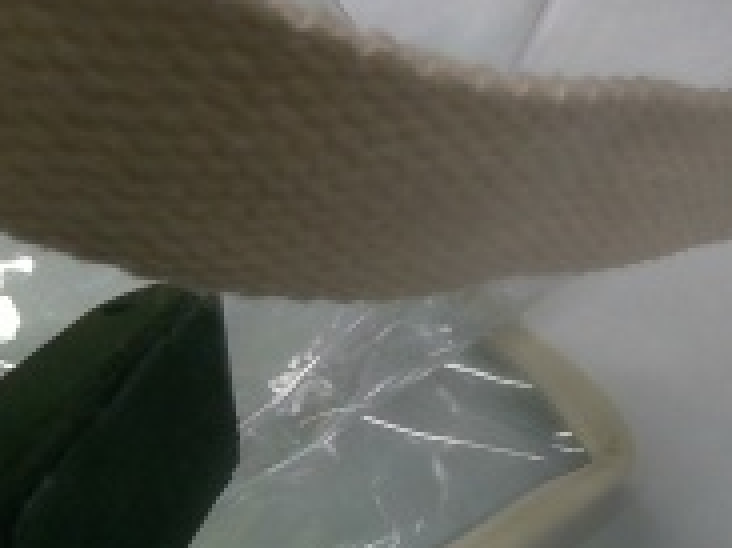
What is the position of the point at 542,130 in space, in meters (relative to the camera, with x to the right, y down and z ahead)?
(0.012, -0.010, 0.060)

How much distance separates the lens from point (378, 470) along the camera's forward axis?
0.185m

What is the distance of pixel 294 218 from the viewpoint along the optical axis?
5.7 cm

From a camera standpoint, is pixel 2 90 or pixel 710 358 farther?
pixel 710 358

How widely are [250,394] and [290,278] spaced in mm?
140

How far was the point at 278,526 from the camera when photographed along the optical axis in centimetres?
17.6

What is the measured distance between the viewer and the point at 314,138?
5.4cm

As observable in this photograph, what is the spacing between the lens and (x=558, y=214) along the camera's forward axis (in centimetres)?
7.1

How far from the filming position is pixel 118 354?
0.079 meters

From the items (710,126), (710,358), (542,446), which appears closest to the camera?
(710,126)

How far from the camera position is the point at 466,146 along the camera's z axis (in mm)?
57

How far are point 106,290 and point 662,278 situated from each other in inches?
5.72

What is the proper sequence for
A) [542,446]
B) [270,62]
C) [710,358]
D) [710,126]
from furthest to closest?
[710,358]
[542,446]
[710,126]
[270,62]

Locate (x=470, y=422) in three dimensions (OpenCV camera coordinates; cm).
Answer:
(2.3, 3.3, 19.3)

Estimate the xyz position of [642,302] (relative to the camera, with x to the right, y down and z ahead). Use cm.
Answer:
(7.5, 0.8, 22.8)

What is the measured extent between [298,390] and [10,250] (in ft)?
0.294

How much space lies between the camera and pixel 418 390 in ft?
0.653

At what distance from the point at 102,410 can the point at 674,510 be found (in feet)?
0.466

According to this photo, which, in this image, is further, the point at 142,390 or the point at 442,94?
the point at 142,390

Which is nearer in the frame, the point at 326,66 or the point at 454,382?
the point at 326,66

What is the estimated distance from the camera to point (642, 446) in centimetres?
19.2

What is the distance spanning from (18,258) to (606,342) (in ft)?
0.490

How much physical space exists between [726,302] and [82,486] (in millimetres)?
198
